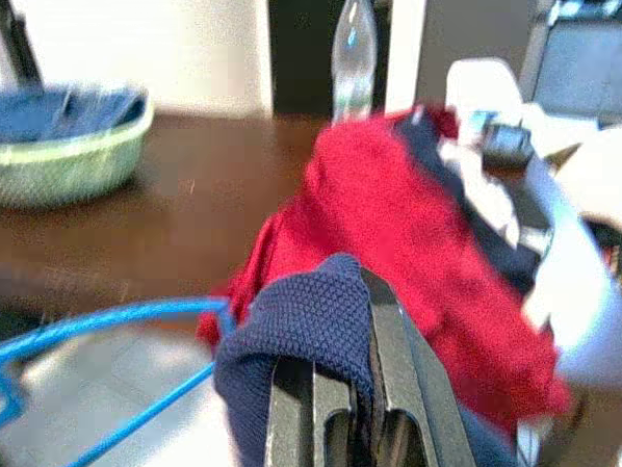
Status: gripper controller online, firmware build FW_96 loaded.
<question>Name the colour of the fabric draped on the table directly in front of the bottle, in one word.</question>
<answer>Red</answer>
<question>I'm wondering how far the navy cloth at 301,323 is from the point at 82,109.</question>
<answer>71.0 centimetres</answer>
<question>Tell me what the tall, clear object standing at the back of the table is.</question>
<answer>It is a clear plastic bottle.</answer>
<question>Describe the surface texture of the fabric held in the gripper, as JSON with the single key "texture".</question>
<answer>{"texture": "knitted or woven with a fine bumpy pattern"}</answer>
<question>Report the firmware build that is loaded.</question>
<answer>FW_96</answer>
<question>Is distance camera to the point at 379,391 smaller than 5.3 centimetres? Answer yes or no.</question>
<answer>no</answer>
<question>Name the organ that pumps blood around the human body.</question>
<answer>The heart</answer>
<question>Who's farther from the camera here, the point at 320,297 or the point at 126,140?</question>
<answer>the point at 126,140</answer>
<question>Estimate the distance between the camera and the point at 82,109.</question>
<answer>65.2 centimetres</answer>
